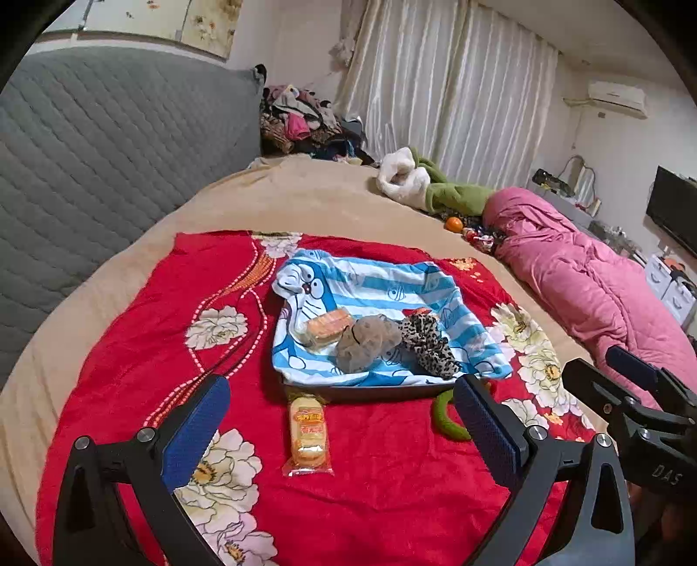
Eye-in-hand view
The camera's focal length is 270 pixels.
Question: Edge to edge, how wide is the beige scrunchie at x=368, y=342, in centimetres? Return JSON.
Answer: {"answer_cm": 5.7}

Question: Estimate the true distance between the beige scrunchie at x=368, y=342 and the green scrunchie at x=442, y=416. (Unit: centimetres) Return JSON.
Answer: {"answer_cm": 13.6}

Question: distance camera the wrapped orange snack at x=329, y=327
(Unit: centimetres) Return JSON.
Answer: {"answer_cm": 38.1}

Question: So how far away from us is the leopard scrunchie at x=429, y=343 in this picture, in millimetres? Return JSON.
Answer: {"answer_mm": 370}

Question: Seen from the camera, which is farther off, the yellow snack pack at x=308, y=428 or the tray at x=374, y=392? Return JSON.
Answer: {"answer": "tray"}

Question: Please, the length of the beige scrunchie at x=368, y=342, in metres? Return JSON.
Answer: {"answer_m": 0.094}

